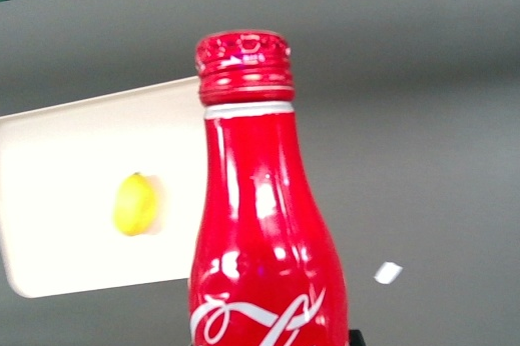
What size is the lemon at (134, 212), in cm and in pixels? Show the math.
Physical size: about 8.0 cm
Edge pixels: (130, 235), (142, 175)
Size in pixels = sqrt((142 - 130)^2 + (235 - 175)^2) = 61 px
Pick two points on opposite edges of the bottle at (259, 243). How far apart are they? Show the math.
Physical size: about 3.9 cm
Edge pixels: (196, 243), (333, 243)
Size in pixels = 333 - 196 = 137 px
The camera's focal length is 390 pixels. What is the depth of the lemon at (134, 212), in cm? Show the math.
Depth = focal length * physical size / size in pixels = 390 * 8.0 / 61 = 51.1 cm
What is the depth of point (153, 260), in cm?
54.7
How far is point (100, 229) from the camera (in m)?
0.552
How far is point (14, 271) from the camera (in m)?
0.573
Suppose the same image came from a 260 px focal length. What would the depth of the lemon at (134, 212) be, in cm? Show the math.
Depth = focal length * physical size / size in pixels = 260 * 8.0 / 61 = 34.1 cm
